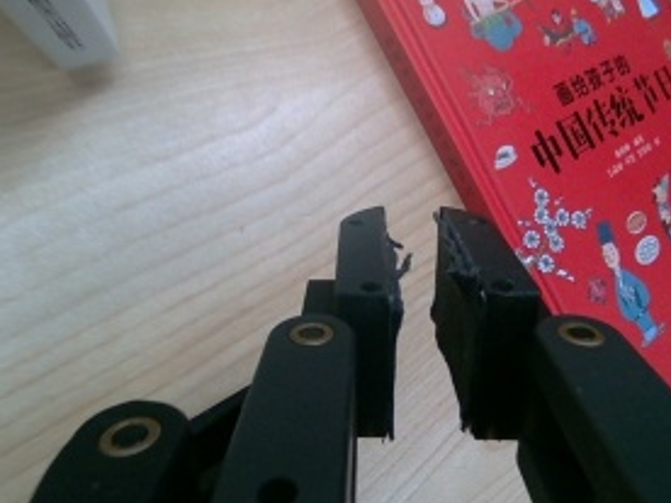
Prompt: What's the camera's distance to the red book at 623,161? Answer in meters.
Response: 0.214

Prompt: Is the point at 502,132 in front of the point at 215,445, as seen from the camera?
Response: no

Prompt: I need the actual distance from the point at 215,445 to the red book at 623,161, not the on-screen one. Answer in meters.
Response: 0.212

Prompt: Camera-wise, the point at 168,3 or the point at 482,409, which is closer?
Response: point at 482,409

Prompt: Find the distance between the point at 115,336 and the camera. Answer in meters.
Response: 0.136

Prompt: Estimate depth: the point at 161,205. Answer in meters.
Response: 0.146

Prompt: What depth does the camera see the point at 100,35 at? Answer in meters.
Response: 0.130

